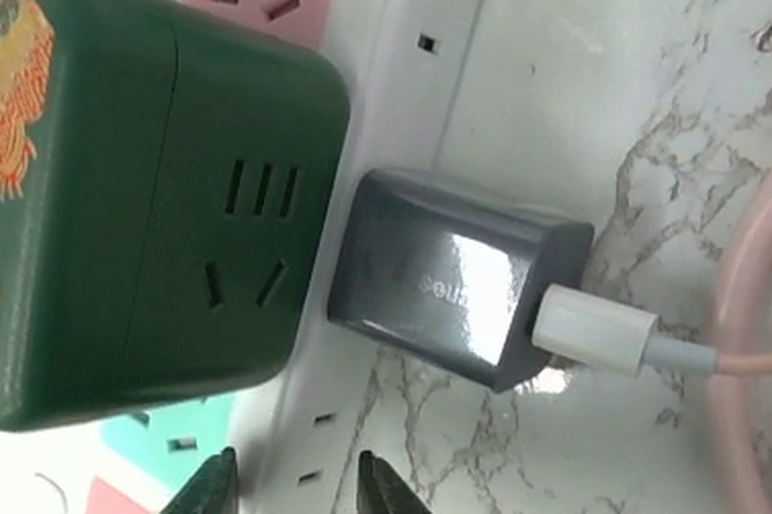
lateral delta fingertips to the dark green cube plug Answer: 1.0 inches to the left
